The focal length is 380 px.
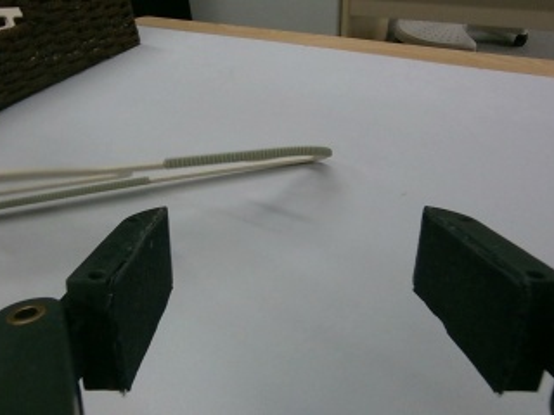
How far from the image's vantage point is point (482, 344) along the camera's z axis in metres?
0.08

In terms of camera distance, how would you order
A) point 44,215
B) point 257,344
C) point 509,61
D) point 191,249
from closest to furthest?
point 257,344
point 191,249
point 44,215
point 509,61

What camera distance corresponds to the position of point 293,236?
23.9cm

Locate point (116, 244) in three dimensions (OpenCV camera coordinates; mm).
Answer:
(-34, 8, 79)

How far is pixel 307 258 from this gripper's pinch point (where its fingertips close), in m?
0.12

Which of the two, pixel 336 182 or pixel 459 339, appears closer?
pixel 459 339

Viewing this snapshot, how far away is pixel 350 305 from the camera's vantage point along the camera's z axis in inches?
7.90

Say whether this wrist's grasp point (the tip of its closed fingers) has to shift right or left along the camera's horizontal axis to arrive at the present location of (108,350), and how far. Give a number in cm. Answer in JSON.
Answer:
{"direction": "left", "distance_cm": 3.5}

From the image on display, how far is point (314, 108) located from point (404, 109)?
0.08m

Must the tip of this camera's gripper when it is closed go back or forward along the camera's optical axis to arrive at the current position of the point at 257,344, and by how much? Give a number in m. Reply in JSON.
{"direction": "forward", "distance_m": 0.074}

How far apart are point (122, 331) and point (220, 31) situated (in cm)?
58.0

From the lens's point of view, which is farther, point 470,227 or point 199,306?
point 199,306

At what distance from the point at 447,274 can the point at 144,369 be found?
152mm

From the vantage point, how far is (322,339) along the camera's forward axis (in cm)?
18.7

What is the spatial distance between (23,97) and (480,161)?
46.6cm

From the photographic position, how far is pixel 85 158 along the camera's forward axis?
1.054 ft

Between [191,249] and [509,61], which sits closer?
[191,249]

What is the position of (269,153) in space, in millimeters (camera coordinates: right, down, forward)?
(-6, -41, 282)

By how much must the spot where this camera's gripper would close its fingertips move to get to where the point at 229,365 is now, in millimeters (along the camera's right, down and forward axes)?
(-27, 70, 67)

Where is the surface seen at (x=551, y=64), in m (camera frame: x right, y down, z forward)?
(0.301, -0.157, 0.424)

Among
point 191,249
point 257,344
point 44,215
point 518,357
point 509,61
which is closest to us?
point 518,357

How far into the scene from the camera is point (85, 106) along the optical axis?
39.3 centimetres

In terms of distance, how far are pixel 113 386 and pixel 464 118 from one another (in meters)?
0.34

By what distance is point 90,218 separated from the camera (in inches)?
10.37

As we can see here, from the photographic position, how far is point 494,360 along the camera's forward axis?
0.256 feet

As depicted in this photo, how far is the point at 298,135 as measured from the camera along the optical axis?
12.73 inches

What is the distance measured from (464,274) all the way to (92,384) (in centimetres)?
8.1
